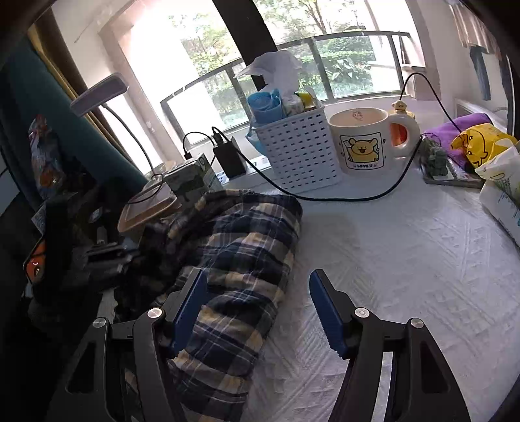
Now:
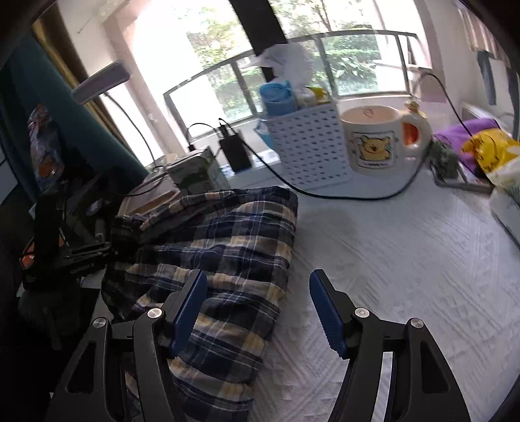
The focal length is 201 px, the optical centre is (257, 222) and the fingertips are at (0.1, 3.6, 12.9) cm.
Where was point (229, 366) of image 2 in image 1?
[231, 360]
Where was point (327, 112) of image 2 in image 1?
[314, 117]
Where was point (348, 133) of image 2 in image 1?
[337, 136]
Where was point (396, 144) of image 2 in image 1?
[384, 145]
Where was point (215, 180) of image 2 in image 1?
[211, 187]
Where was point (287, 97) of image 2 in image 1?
[275, 105]
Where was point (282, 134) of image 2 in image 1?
[272, 141]
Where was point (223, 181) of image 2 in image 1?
[218, 188]
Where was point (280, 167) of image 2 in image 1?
[271, 172]
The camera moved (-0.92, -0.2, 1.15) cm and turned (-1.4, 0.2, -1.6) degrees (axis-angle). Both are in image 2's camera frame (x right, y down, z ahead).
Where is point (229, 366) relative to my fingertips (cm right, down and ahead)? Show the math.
Same point in image 1: (231, 360)
Lens distortion: too large to triangulate
Depth ≈ 11.0 cm
Right of the camera ≈ -1.9 cm
Down from the camera ≈ 9.8 cm
Offset = (right, down, depth) - fingertips = (-1.9, 9.8, 11.0) - (0.1, 3.6, 12.9) = (-2.0, 6.2, -1.9) cm
Is that point where the fingertips would close? no
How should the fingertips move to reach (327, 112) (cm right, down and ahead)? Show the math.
Same point in image 1: (314, 117)
Lens distortion: too large to triangulate
Depth ≈ 19.0 cm
Right of the camera ≈ 7.8 cm
Down from the camera ≈ -12.3 cm
Offset = (right, down, depth) - fingertips = (7.8, -12.3, 19.0) - (0.1, 3.6, 12.9) = (7.7, -15.9, 6.1) cm
Is that point where the fingertips would close? no
